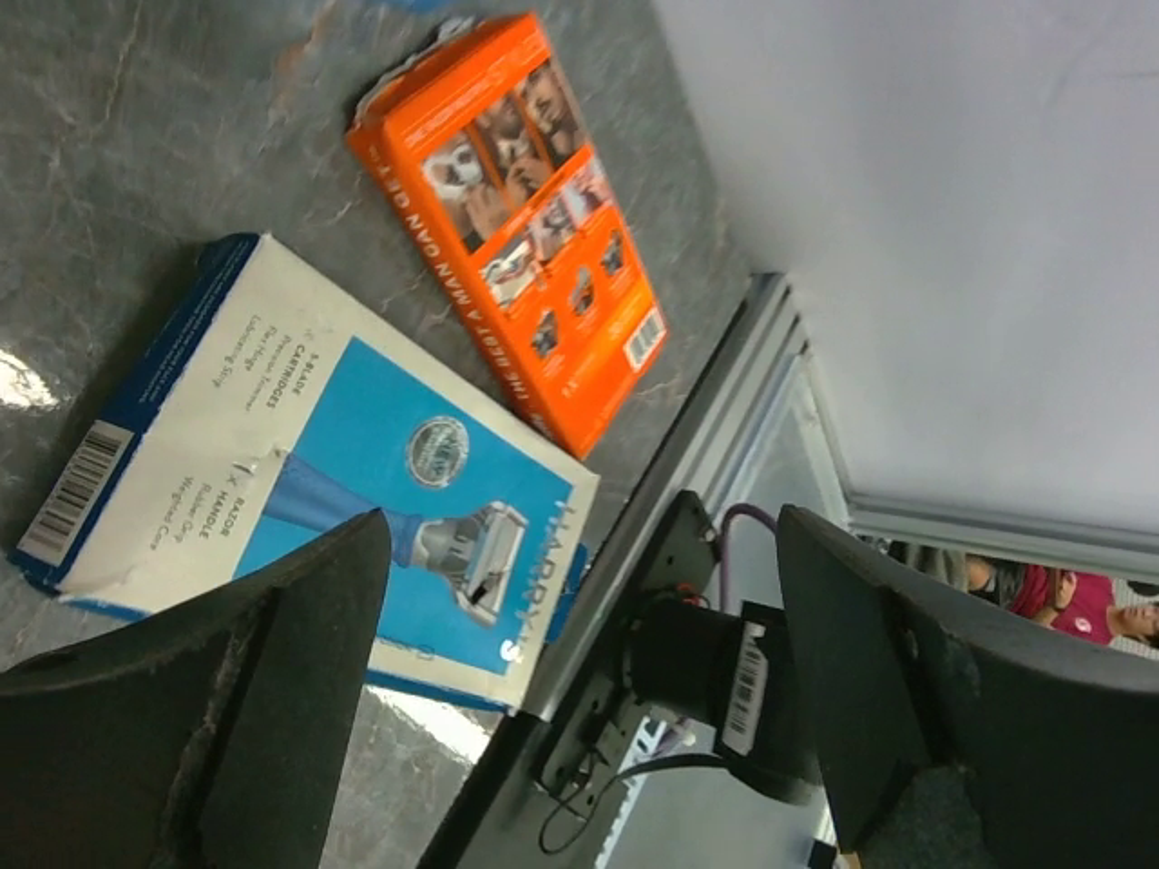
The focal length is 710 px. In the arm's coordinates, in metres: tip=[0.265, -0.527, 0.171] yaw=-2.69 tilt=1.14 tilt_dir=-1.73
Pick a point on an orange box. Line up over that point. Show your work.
Orange box: pixel (473, 140)
Going straight down, the gripper lands at: (293, 487)
Error right in the picture ≈ 0.075 m
Error up in the picture ≈ 0.130 m
Picture right, in the arm's axes = (cos(yaw), sin(yaw)) = (cos(-2.69), sin(-2.69)) = (-0.900, -0.436)
Picture up, in the arm's axes = (-sin(yaw), cos(yaw)) = (0.436, -0.900)
Move = error right × picture right + error up × picture up = 0.075 × (-0.900, -0.436) + 0.130 × (0.436, -0.900) = (-0.011, -0.150) m
Target = tip + move = (0.265, -0.527) + (-0.011, -0.150) = (0.254, -0.677) m
Distance to move = √((-0.011)² + (-0.150)²) = 0.150 m
Lined up before moving (within 0.02 m)? 0.150 ≥ 0.02, so no
